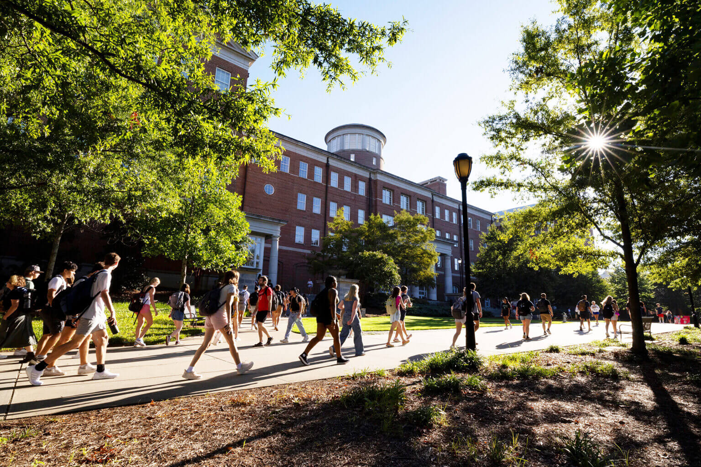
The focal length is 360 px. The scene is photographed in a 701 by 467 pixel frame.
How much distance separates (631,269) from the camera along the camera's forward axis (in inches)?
396

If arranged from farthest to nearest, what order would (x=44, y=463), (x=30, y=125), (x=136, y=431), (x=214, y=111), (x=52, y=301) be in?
1. (x=30, y=125)
2. (x=214, y=111)
3. (x=52, y=301)
4. (x=136, y=431)
5. (x=44, y=463)

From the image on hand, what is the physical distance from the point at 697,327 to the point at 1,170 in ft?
119

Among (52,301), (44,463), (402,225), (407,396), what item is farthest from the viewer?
(402,225)

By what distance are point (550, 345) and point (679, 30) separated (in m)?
8.44

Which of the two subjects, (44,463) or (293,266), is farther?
(293,266)

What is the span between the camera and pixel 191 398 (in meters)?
4.69

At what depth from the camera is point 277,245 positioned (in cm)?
3219

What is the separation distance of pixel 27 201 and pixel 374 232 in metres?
24.5

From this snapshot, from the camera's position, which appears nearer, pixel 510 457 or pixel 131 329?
pixel 510 457

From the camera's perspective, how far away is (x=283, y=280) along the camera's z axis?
35281 millimetres

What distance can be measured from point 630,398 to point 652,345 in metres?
8.50

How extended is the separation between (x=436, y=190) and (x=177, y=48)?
5544cm

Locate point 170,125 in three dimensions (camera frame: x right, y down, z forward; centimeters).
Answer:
(-362, -217, 727)

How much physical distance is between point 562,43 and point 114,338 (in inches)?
578

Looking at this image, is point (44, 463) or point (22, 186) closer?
point (44, 463)

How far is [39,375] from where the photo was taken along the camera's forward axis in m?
5.09

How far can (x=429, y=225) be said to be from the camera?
51906 millimetres

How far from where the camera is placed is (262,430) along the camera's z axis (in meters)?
3.71

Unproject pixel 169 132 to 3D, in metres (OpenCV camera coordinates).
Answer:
(-3.78, -2.10, 7.52)

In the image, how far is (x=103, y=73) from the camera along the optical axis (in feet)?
24.0

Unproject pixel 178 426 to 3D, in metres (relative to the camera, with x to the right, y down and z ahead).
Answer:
(-1.77, 1.98, 3.72)

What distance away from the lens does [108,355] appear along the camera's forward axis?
7.62 m
